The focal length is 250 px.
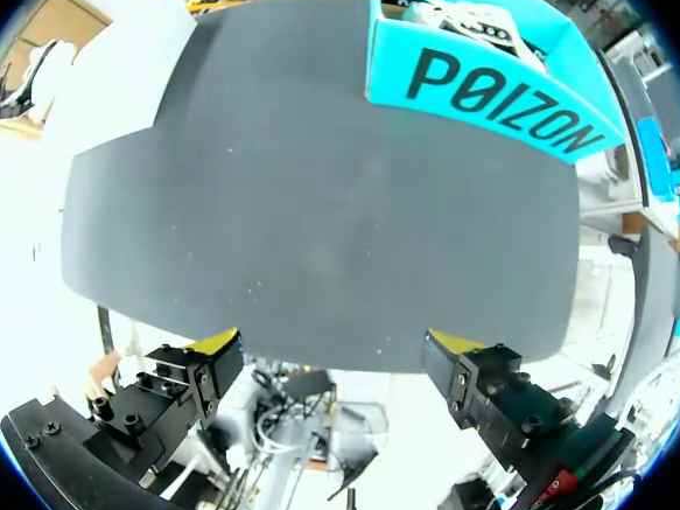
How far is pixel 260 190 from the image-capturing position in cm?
30.7

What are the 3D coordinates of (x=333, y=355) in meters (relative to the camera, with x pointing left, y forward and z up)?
(0.009, 0.312, -0.134)

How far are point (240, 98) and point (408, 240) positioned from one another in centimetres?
32.6

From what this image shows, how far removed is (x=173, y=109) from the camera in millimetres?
307

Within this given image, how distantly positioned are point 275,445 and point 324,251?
85.0cm

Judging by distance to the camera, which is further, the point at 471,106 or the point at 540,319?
the point at 540,319

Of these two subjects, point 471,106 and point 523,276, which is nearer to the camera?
point 471,106

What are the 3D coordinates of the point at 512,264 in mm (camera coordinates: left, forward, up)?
(-253, 298, -15)

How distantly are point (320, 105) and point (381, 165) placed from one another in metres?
0.123

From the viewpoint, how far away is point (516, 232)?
296mm

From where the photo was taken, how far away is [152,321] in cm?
32.3

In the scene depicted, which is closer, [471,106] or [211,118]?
[471,106]

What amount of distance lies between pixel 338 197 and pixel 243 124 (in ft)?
0.600

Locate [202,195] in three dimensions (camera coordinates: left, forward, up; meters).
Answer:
(0.198, 0.310, 0.085)

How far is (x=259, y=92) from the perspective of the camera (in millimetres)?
302

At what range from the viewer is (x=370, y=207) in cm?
30.2

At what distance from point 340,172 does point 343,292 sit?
0.152 m

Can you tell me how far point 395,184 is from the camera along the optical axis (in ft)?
0.984

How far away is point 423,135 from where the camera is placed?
11.63 inches

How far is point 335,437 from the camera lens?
0.771 m

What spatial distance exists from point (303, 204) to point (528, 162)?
359mm
